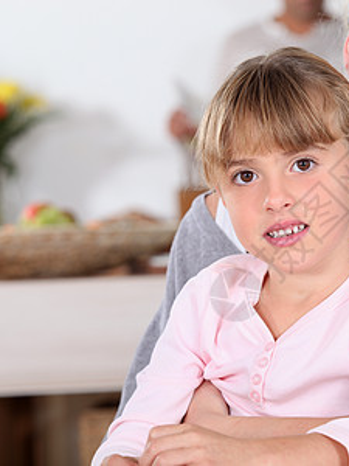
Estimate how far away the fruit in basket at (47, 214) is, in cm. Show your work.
Endpoints: (19, 219), (74, 216)
True span ≈ 15.7 cm
Span in the image = sqrt((74 - 19)^2 + (219 - 216)^2) = 55 px
Focal length ≈ 860 px
Depth = focal length * true span / span in the image = 860 * 15.7 / 55 = 245.5 cm
